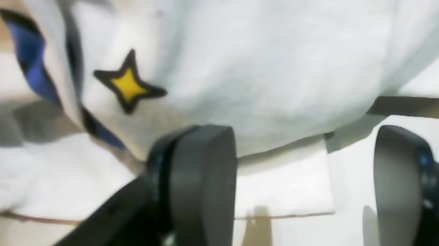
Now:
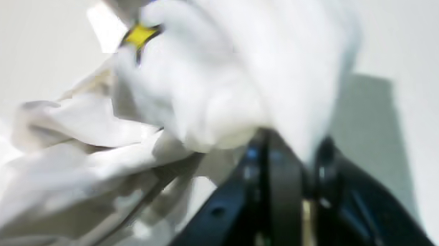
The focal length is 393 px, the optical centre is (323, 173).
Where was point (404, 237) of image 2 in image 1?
on the gripper
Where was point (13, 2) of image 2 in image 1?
out of view
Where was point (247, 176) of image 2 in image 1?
on the gripper
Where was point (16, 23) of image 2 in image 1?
out of view
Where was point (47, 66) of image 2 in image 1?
out of view
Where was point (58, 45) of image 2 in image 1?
out of view
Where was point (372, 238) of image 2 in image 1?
on the gripper
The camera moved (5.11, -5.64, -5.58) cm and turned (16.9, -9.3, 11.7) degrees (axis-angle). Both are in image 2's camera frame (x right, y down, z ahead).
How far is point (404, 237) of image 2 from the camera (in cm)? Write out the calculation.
In image 1: it moves with the camera, so can't triangulate
Estimated depth ≈ 7.7 cm
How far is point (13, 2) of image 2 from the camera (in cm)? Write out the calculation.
In image 1: out of view, so can't triangulate
Estimated depth ≈ 47.2 cm
